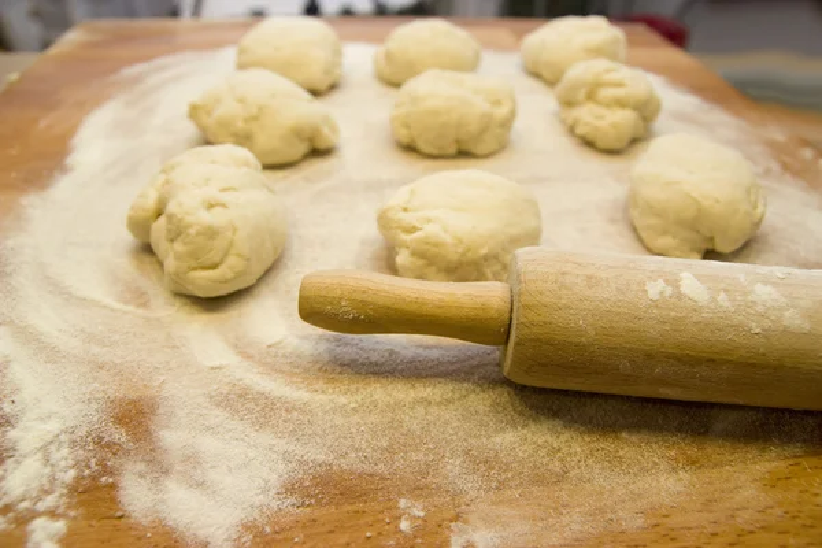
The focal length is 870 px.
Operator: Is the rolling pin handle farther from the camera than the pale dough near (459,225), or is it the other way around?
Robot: the pale dough
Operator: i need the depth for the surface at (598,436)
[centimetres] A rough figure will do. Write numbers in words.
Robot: thirty-seven centimetres
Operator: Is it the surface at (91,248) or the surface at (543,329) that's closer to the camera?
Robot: the surface at (543,329)
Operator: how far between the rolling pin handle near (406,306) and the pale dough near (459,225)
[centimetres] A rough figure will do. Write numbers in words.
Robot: seven centimetres
